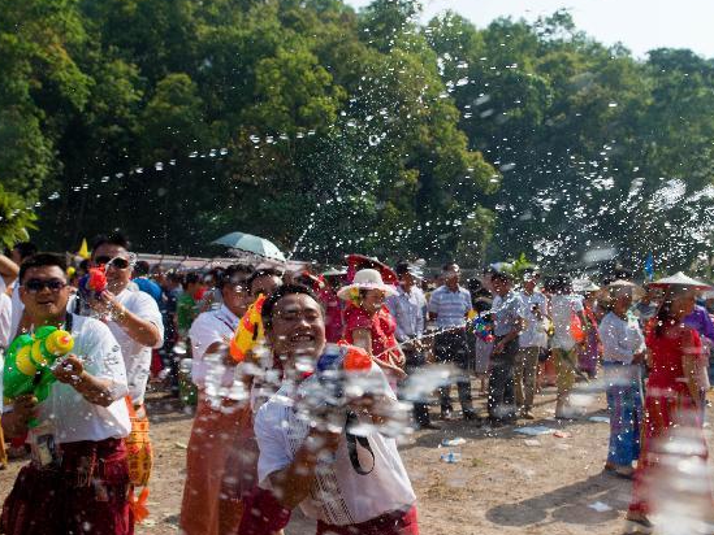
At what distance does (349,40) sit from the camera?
25639 millimetres

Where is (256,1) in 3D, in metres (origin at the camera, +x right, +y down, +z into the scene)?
(-4.51, -12.14, 37.47)

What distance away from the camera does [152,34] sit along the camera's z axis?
31.4 m

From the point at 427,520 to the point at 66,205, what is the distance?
1052 inches

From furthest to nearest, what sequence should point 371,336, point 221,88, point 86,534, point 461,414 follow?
1. point 221,88
2. point 461,414
3. point 371,336
4. point 86,534

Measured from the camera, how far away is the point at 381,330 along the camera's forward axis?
22.0 feet

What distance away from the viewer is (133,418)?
13.9 ft

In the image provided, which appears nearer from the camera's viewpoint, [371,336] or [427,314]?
[371,336]

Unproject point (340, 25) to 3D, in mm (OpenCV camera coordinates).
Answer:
(-602, -9367, 31372)

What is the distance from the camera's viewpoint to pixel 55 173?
28.0 m

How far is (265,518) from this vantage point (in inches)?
165

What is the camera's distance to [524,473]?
290 inches

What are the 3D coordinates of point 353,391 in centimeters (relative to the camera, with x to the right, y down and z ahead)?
(-1, 41, 259)

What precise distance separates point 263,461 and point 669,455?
384 cm

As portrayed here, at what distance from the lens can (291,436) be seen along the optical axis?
104 inches

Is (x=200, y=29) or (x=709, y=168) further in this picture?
(x=709, y=168)

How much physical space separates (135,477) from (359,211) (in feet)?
50.5

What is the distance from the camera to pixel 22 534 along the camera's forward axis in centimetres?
351

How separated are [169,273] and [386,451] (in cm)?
1326

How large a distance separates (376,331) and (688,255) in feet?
105

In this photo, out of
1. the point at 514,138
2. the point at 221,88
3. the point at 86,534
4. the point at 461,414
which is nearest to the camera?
the point at 86,534

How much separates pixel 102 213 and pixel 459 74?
1498cm
